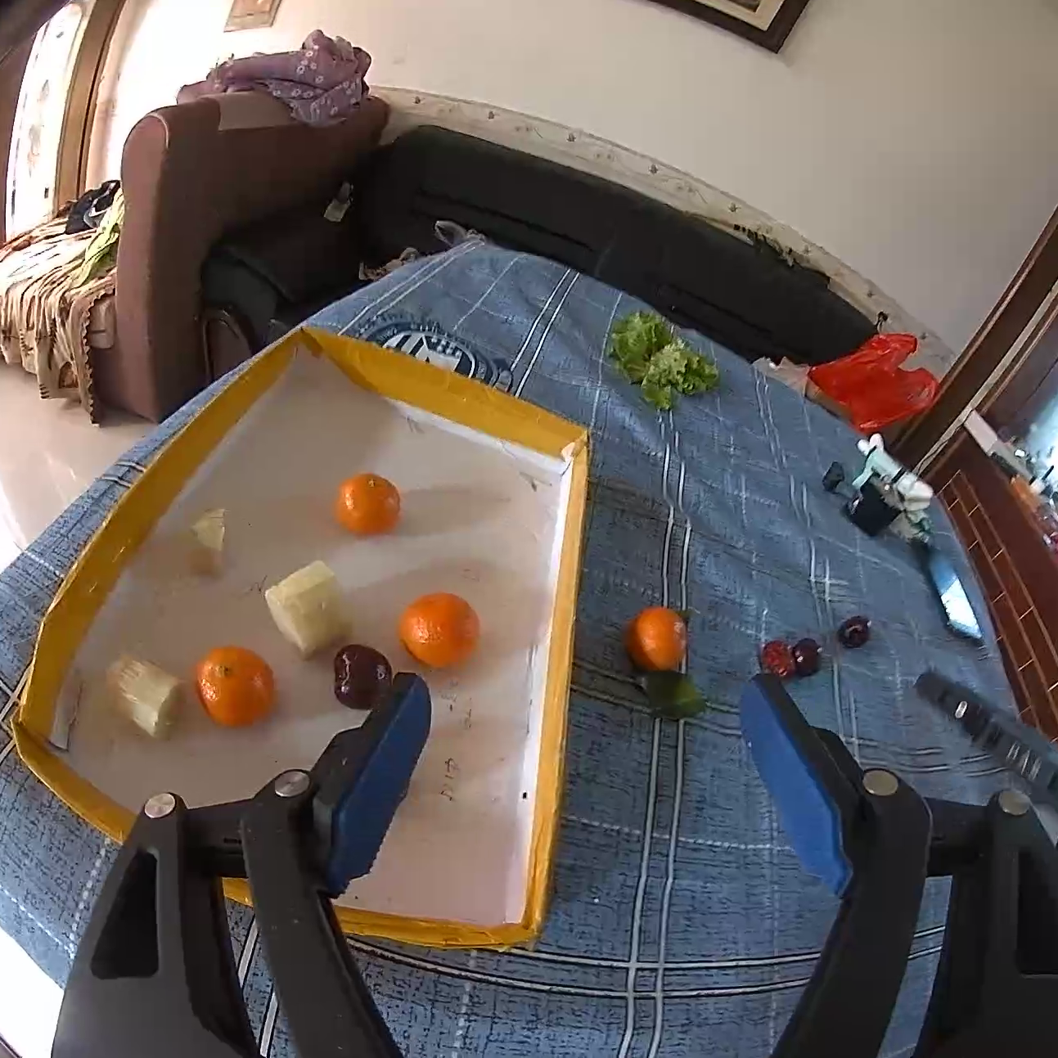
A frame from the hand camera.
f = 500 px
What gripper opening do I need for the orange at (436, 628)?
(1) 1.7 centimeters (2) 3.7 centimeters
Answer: 2
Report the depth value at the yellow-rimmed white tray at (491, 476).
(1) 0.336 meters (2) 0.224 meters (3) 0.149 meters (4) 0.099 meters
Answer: 1
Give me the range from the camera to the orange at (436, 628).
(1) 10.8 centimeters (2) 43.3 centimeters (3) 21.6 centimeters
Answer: 3
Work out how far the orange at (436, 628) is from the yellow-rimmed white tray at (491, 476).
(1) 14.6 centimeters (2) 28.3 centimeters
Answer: 1
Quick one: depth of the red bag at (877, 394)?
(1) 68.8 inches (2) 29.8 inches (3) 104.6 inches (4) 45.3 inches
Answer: 4
